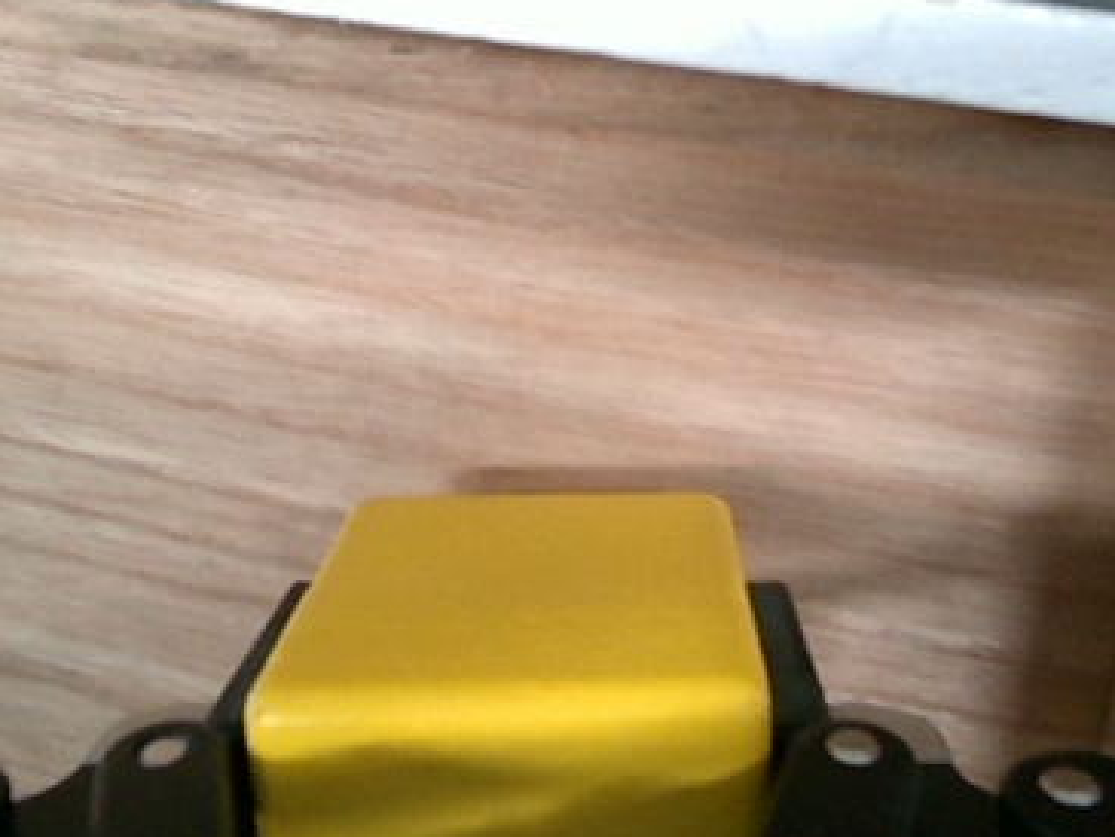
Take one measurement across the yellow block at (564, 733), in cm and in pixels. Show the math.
Physical size ≈ 4.8 cm
Edge pixels: (248, 733), (768, 733)
Apparent size = 768 - 248 = 520 px
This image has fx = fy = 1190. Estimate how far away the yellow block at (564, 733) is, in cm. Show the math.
Distance from the camera = focal length × physical size / apparent size = 1190 × 4.8 / 520 = 11.0 cm
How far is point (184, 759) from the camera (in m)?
0.115
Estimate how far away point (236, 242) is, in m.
0.166
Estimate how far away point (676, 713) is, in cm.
10.8
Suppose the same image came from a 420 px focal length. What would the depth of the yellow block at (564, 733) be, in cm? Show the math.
Distance from the camera = focal length × physical size / apparent size = 420 × 4.8 / 520 = 3.9 cm
